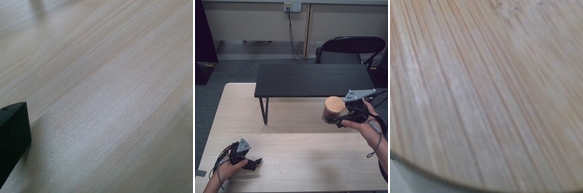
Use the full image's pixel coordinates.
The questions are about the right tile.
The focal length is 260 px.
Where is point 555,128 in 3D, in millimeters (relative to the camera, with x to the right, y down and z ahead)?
(16, 7, 65)

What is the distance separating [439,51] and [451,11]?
1.7cm

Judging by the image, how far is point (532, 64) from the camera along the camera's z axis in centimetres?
7.3

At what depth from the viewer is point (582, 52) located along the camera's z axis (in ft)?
0.25

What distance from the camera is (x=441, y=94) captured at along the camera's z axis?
2.60 inches

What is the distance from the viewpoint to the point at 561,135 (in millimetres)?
64

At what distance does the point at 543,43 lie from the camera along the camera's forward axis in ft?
0.26

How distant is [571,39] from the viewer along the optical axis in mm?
80

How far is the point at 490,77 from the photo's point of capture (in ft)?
0.23

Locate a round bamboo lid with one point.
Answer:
(515, 63)

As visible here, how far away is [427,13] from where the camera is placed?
80 millimetres

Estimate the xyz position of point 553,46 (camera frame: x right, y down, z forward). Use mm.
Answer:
(19, -14, 77)

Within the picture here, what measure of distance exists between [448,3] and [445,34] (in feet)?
0.05

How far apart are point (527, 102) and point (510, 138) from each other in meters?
0.01
